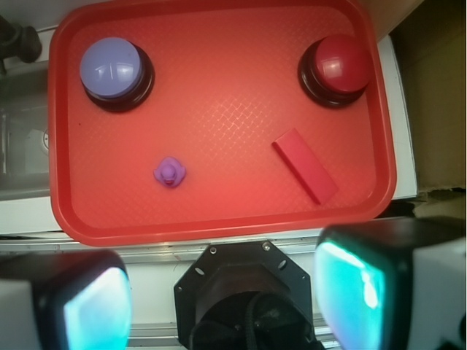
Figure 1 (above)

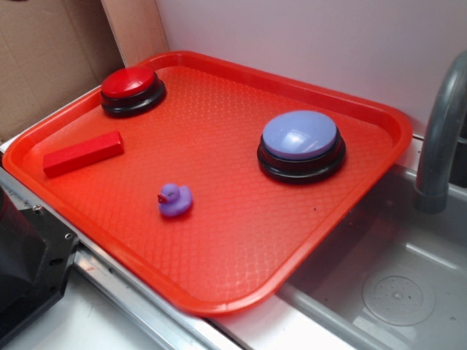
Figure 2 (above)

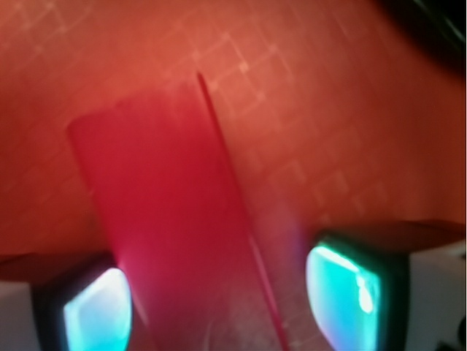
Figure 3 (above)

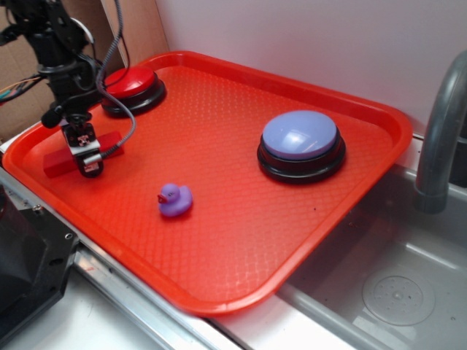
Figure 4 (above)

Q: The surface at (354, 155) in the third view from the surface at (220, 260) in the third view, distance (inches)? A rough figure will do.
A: 2
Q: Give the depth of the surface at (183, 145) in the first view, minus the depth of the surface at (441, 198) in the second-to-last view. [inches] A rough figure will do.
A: 9
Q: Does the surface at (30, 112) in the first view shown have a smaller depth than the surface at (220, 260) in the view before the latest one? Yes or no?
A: No
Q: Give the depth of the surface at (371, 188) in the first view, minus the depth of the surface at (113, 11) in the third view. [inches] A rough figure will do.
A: 9
